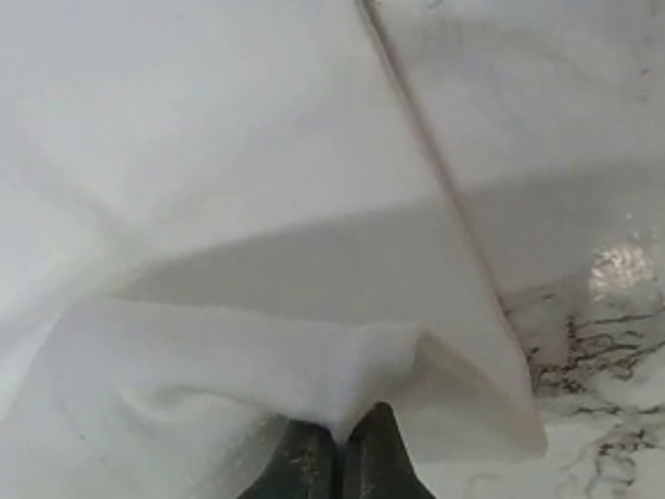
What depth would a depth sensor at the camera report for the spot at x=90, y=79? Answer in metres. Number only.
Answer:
0.252
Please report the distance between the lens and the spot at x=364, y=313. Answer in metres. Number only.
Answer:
0.240
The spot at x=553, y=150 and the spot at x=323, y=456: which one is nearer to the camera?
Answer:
spot at x=323, y=456
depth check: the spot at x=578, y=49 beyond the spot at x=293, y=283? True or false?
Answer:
False
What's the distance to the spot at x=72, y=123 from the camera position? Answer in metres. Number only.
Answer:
0.260
